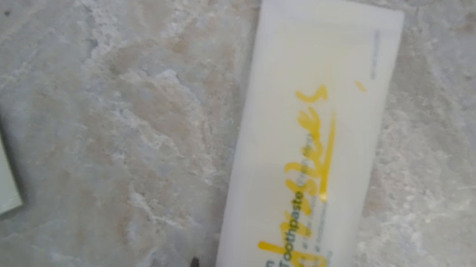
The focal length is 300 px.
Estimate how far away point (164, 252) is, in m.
0.10
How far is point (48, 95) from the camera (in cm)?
10.5
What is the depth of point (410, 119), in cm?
10.4
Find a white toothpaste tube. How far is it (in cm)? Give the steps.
Position in the image: (327, 45)
Edge pixels: (228, 196), (359, 220)
Size in the image = √((359 − 228)² + (220 − 196)²) = 133 px
True size ≈ 4.1 cm
Depth = focal length × true size / size in the image = 300 × 4.1 / 133 = 9.2 cm
